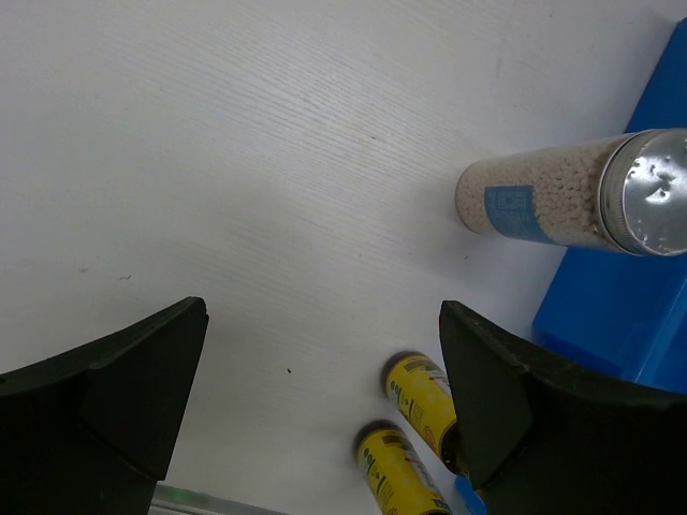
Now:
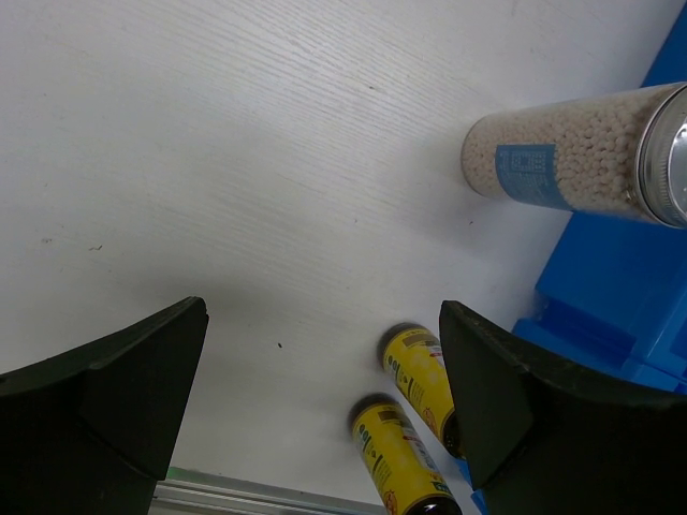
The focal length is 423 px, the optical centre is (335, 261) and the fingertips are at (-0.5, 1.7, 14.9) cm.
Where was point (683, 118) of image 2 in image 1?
[631, 162]
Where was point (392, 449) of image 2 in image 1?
[395, 470]
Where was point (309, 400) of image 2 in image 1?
[315, 425]
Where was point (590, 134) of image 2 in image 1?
[561, 176]
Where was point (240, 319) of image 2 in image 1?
[248, 345]
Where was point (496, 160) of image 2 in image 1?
[485, 200]
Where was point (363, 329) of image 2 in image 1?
[366, 357]
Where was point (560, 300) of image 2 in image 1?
[556, 336]
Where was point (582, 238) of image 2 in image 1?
[575, 275]
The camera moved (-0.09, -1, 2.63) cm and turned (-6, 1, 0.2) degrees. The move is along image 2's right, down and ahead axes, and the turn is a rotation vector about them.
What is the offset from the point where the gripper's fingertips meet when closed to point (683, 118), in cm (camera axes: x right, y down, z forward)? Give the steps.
Match in image 1: (631, 162)
Lens distortion: small
Corrected for the turn = (631, 162) rotated by (6, -1, -0.2) degrees = (629, 114)
Disparity in x = 629 - 683 = -54 px
Pixels from centre = 629 - 335 = 294 px
Depth = (focal length · move right - pixels from centre · move ahead) / disparity = (423 · (-0.09) - 294 · 2.63) / (-54) = (-38.07 - 773.22) / (-54) = -811.29 / (-54) = 15.0 cm
Right of the camera ≈ 12.5 cm
Down from the camera ≈ -5.2 cm
From the fingertips = (right, down, depth) - fingertips = (12.5, -5.2, 15.0) - (-0.5, 1.7, 14.9) = (13.0, -6.9, 0.1) cm
Would closing now pinch that exact spot? no
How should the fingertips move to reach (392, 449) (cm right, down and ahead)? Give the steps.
Match in image 1: (395, 470)
Lens distortion: small
Corrected for the turn = (395, 470) rotated by (6, -1, -0.2) degrees = (386, 417)
Disparity in y = 417 - 449 = -32 px
Pixels from centre = 417 - 261 = 156 px
Depth = (focal length · move down - pixels from centre · move ahead) / disparity = (423 · (-1) - 156 · 2.63) / (-32) = (-423 - 410.28) / (-32) = -833.28 / (-32) = 26.0 cm
Right of the camera = (x - centre x) · depth / focal length = (392 - 335) · 26.0 / 423 = 3.5 cm
Down from the camera = (y - centre y) · depth / focal length = (449 - 261) · 26.0 / 423 = 11.6 cm
From the fingertips = (right, down, depth) - fingertips = (3.5, 11.6, 26.0) - (-0.5, 1.7, 14.9) = (4.0, 9.9, 11.1) cm
Would closing now pinch that exact spot? no
